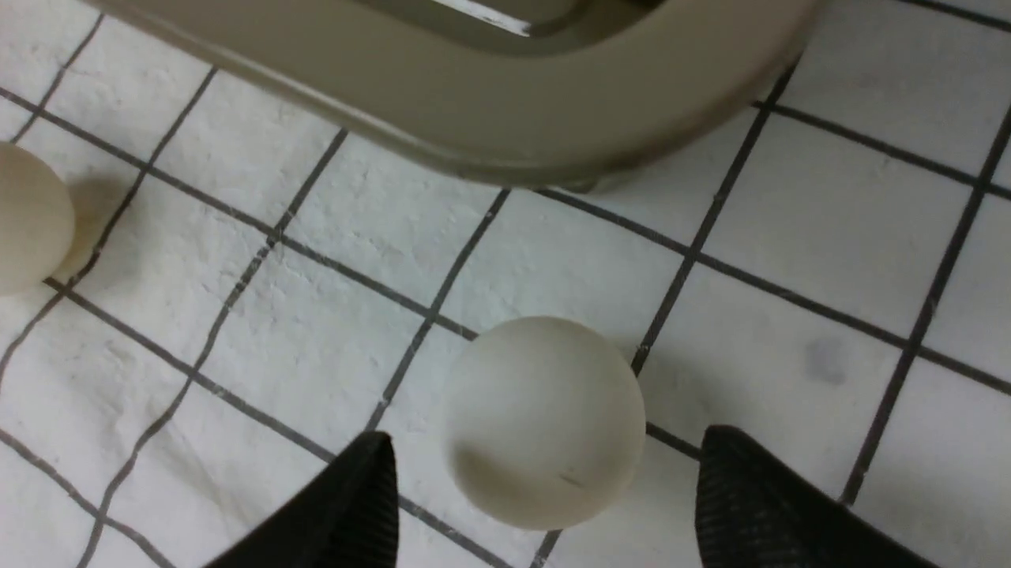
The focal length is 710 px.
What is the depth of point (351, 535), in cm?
9.2
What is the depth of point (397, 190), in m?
0.182
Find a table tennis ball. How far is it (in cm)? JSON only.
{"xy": [546, 415], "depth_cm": 12.3}
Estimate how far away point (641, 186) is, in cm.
16.9
